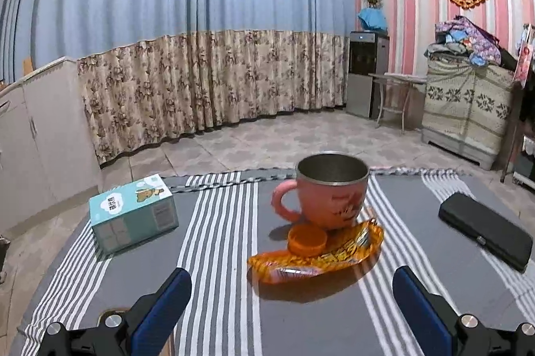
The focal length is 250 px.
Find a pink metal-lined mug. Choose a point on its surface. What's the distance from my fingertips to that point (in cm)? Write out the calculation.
Where the fingertips would meet: pixel (289, 265), depth ≈ 13.1 cm
Pink metal-lined mug: pixel (340, 193), depth ≈ 23.0 cm
Ahead = object depth - fingertip depth = 23.0 - 13.1 = 9.9 cm
Right of the fingertips ≈ 4.8 cm
Down from the fingertips ≈ -4.2 cm
Distance = √(ahead² + right² + down²) = √(9.9² + 4.8² + (-4.2)²) = 11.8 cm
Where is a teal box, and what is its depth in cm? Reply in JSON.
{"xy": [138, 211], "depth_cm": 23.9}
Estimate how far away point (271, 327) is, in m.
0.177
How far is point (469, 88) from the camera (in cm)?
142.4
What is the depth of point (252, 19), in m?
1.841
